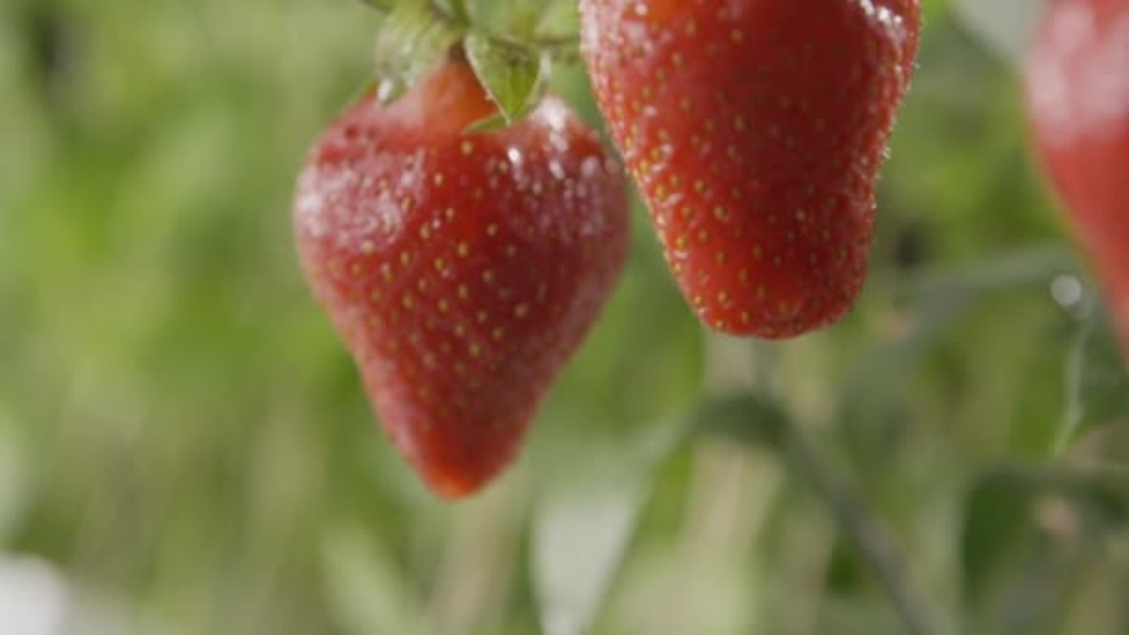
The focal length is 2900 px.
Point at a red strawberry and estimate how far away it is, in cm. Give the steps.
Pixel: (461, 262)
Endpoints: (454, 58), (465, 492)
Size in the image = sqrt((465 - 454)^2 + (492 - 58)^2) = 434 px
True size ≈ 4.5 cm
Distance = focal length * true size / size in the image = 2900 * 4.5 / 434 = 30.1 cm
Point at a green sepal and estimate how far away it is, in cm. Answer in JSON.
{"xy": [507, 73], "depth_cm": 29.1}
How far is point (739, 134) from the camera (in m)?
0.254
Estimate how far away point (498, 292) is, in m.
0.293
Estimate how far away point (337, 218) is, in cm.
30.1
